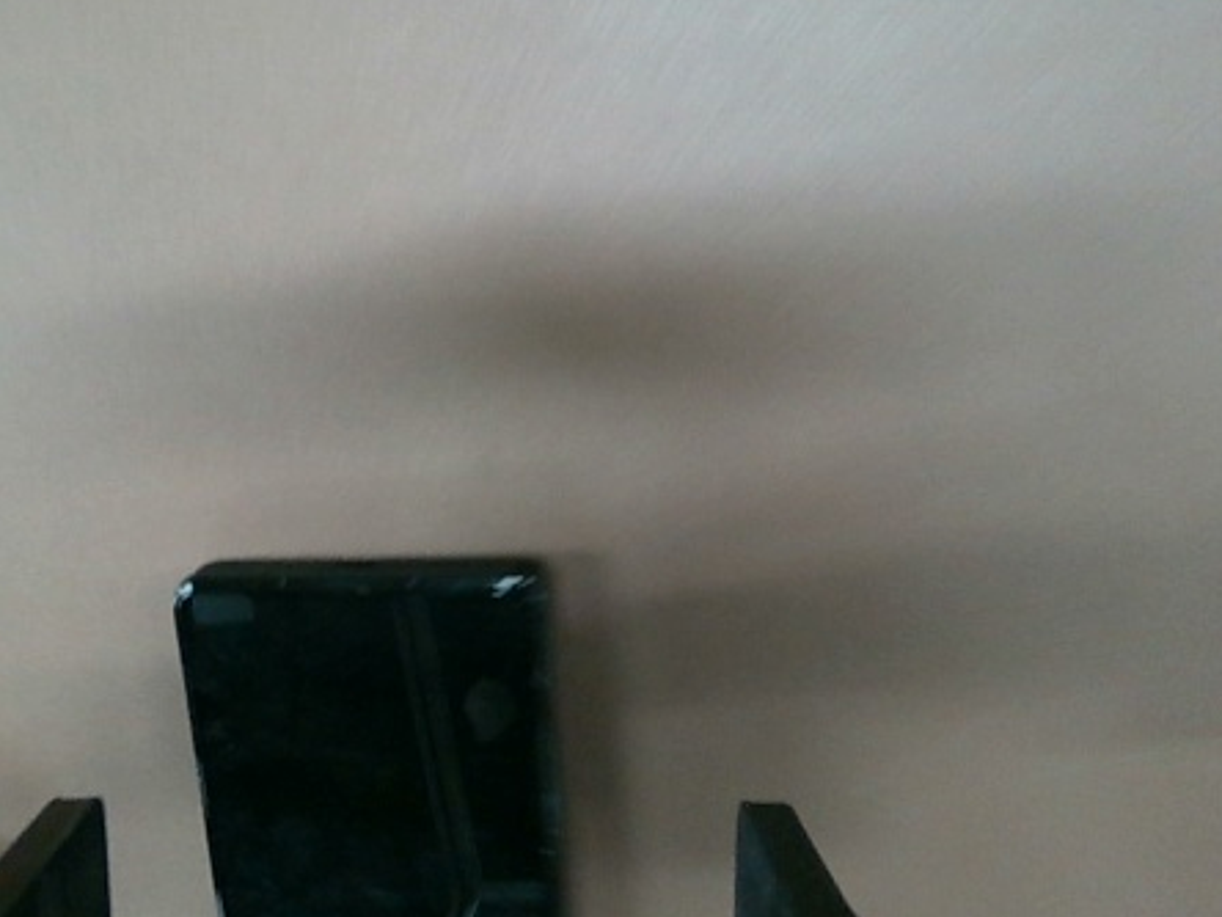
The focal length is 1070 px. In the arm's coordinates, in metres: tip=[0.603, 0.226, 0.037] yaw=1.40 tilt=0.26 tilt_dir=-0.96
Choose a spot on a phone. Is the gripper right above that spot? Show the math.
Phone: pixel (367, 698)
Where the gripper would land: (465, 717)
Gap right in the picture ≈ -0.019 m
Gap up in the picture ≈ 0.002 m
Picture right, in the arm's axes = (cos(yaw), sin(yaw)) = (cos(1.40), sin(1.40)) = (0.170, 0.985)
Picture up, in the arm's axes = (-sin(yaw), cos(yaw)) = (-0.985, 0.170)
Move = gap right × picture right + gap up × picture up = -0.019 × (0.170, 0.985) + 0.002 × (-0.985, 0.170) = (-0.005, -0.018) m
New position = tip + move = (0.603, 0.226) + (-0.005, -0.018) = (0.598, 0.208) m
Length of the move = √((-0.005)² + (-0.018)²) = 0.019 m
Lined up (within 0.02 m)? 0.019 < 0.02, so yes
